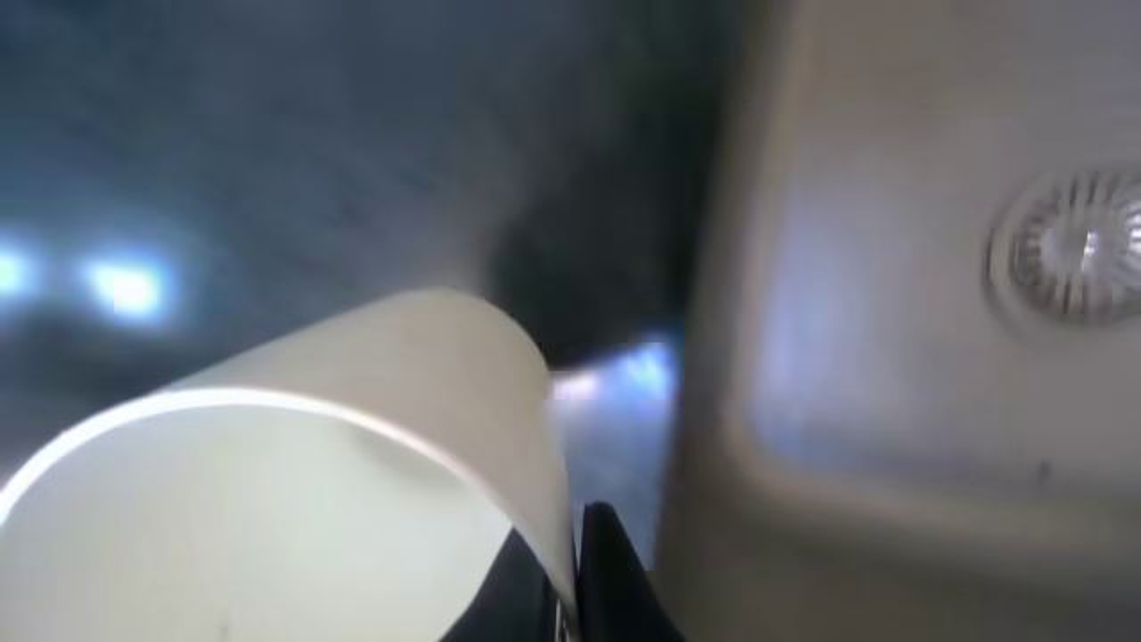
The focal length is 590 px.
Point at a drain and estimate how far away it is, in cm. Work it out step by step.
Location: (1079, 241)
Opposite edges: (1073, 175), (1073, 323)
Size in pixels = 323 - 175 = 148 px
Real size ≈ 3.9 cm
Depth = focal length * real size / size in pixels = 590 * 3.9 / 148 = 15.5 cm
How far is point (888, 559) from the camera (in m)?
0.183
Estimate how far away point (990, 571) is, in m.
0.178
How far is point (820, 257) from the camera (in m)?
0.163
